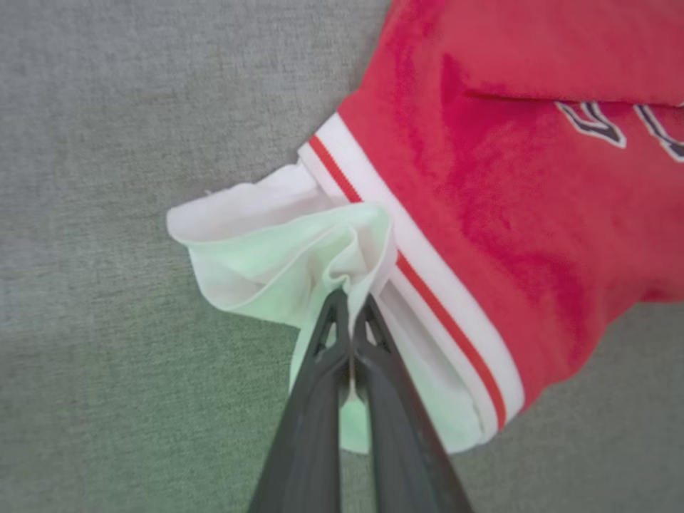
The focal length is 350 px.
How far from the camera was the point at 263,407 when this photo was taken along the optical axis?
11.8cm

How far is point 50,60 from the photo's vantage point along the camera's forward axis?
11.2 centimetres

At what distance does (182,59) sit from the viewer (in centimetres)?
11.7

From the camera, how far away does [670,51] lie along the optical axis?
124mm

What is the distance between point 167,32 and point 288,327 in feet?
0.363

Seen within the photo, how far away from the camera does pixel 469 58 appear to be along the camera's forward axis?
0.370 feet

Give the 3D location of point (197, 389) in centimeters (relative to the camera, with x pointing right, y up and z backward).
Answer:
(-4.7, -4.3, -11.4)

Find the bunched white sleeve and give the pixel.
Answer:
[268, 249]

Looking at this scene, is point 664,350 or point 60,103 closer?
point 60,103

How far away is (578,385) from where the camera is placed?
0.458 feet

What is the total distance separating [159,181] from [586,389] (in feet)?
0.598

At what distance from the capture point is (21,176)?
0.108 m

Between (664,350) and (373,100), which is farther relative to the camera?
(664,350)

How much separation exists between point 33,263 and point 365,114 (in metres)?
0.116

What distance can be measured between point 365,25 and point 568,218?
10.1 cm

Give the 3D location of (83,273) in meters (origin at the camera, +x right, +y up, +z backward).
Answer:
(-0.082, -0.005, -0.109)

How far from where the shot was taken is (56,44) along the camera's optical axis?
0.370ft
